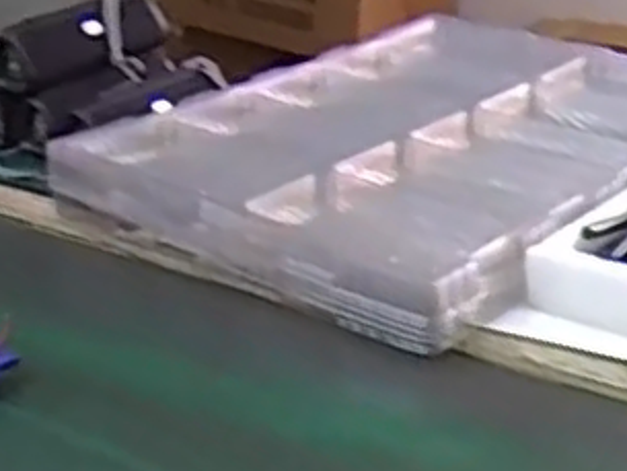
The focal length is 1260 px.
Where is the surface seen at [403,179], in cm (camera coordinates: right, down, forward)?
(8.0, -4.9, 110.4)

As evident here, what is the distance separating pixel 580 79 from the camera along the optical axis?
4.244 ft

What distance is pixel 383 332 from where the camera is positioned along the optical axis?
0.881 m

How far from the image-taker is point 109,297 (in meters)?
1.005

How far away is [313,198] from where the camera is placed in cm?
103.5

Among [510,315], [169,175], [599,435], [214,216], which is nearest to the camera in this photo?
[599,435]

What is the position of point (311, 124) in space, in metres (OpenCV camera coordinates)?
(-0.002, -0.111, 1.256)

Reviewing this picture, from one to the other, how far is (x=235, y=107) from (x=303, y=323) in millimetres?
390

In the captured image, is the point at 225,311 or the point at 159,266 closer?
the point at 225,311

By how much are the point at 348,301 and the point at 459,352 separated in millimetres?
93

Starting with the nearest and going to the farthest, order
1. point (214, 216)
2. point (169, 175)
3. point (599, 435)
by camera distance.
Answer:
point (599, 435)
point (214, 216)
point (169, 175)

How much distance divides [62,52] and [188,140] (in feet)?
0.691

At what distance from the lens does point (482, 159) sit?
112.8cm

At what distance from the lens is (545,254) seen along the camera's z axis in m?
0.881

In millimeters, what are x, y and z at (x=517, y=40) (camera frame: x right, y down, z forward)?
(222, -213, 1370)

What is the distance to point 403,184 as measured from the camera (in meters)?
1.100

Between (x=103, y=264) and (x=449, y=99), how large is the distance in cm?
43.6

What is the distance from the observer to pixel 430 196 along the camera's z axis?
42.93 inches

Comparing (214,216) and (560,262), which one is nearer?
(560,262)

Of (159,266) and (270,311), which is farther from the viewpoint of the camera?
(159,266)

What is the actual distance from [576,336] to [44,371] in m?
0.363

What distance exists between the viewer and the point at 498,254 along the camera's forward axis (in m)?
0.878

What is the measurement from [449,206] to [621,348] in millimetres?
293
